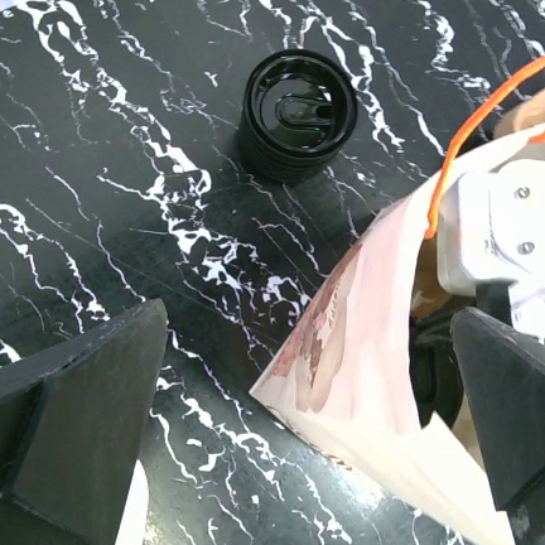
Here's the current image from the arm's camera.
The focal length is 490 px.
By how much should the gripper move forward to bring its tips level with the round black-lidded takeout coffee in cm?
26cm

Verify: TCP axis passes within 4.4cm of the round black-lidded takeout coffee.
nope

